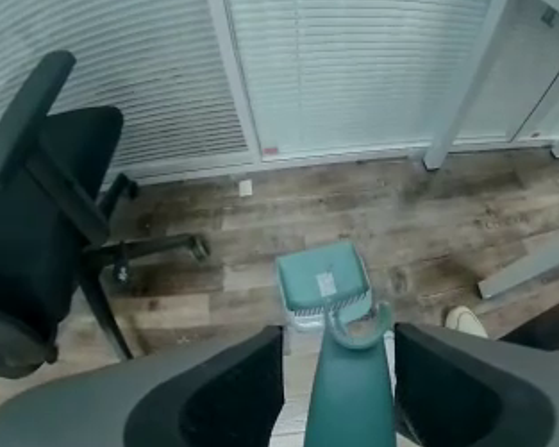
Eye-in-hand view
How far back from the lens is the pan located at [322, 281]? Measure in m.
0.776
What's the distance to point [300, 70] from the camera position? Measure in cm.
64.5
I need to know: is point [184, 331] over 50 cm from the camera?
yes
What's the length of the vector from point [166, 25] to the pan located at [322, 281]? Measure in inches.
30.4
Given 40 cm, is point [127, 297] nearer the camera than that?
no
